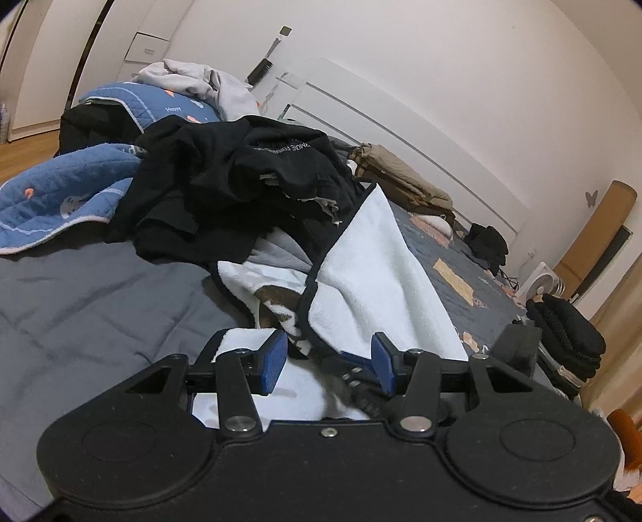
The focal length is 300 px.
Q: Depth of pixel <411, 60> from the viewer (m)? Return JSON.
A: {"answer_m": 1.48}
Q: At what distance from the camera does pixel <375, 58> appear (m)? Return JSON.
A: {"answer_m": 1.50}
Q: Depth to pixel <169, 56>, please. Give it in m. Return JSON.
A: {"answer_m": 1.53}
Q: what depth is pixel <127, 367> at
Give it in m. Return JSON.
A: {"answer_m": 0.19}
Q: What's the z-distance of pixel <259, 282> from the camera (m)? Return JSON.
A: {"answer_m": 0.30}
Q: Who's closer to the camera, pixel <297, 68> or pixel <283, 252>? Return JSON.
A: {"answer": "pixel <283, 252>"}
Q: How distant is pixel <297, 68> from pixel <259, 282> (m)? Return JSON.
A: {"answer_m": 1.75}
